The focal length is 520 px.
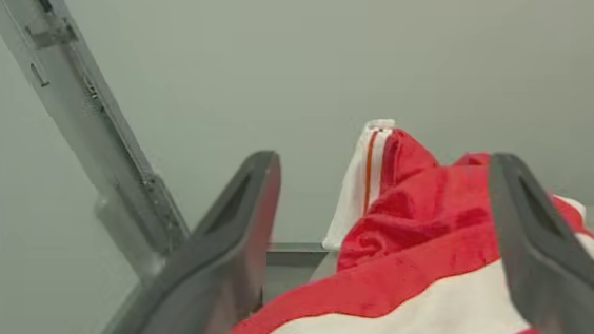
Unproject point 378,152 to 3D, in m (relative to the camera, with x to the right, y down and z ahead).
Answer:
(0.063, -0.011, 0.387)

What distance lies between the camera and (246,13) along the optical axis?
0.659 metres

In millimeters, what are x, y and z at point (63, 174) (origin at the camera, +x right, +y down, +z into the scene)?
(-322, 9, 764)

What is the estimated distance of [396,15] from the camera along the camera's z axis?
58.9cm

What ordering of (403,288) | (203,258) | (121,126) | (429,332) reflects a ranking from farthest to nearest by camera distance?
(121,126), (403,288), (429,332), (203,258)

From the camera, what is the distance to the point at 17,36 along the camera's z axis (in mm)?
703

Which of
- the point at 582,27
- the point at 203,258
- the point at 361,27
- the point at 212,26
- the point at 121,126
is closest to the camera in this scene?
the point at 203,258

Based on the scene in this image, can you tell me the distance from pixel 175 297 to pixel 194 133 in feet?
2.485

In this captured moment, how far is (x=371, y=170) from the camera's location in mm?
396

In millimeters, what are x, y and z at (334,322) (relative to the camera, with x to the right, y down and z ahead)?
(19, 76, 253)

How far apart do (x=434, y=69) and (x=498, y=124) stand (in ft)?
0.364

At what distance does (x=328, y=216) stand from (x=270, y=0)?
1.146 feet

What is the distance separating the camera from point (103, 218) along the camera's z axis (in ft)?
2.676

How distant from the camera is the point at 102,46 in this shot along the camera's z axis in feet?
2.557

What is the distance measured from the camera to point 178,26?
0.708 m

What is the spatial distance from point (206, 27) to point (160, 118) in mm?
192

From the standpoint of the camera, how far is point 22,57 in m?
0.712

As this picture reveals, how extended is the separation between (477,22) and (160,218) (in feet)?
1.968

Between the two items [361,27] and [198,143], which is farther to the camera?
[198,143]

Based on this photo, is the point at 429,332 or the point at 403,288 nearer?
the point at 429,332

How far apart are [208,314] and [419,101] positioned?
603mm

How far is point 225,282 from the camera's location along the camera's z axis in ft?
0.268

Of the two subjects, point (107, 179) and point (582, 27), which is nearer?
point (582, 27)
